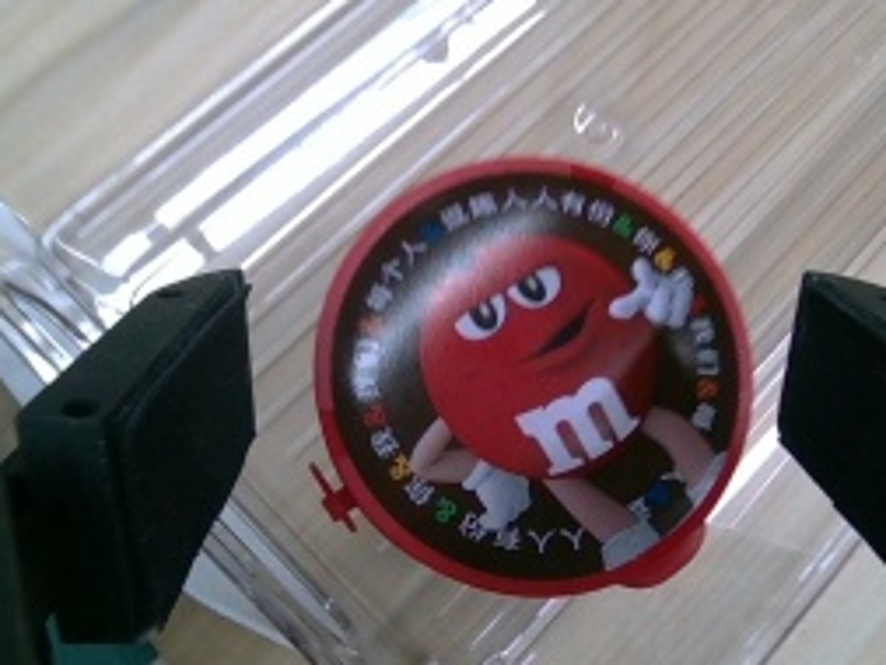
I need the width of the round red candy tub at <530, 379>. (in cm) 5.2cm
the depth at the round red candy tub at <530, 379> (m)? 0.101m
